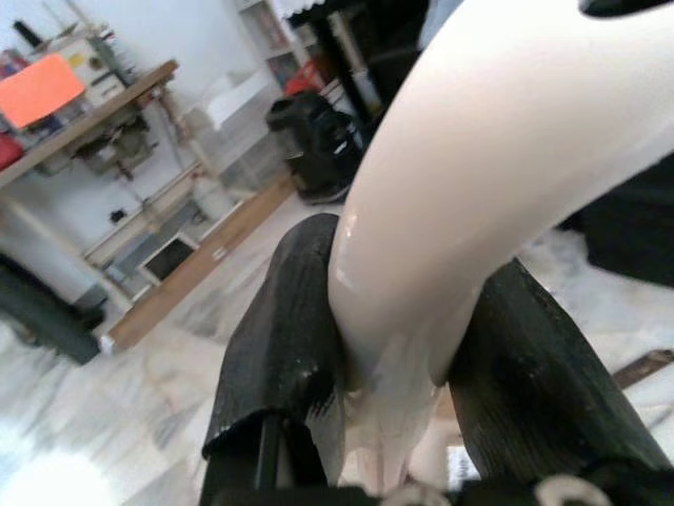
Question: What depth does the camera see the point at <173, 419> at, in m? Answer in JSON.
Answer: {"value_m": 1.200}

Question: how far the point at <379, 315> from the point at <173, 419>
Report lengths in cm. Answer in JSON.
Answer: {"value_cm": 132.3}

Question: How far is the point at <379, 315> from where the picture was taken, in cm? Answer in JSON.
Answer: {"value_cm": 6.2}

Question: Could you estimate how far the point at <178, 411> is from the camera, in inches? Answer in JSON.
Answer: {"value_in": 47.8}

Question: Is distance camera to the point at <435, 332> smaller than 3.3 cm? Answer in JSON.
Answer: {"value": false}

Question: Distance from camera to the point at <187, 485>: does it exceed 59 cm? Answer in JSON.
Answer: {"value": true}

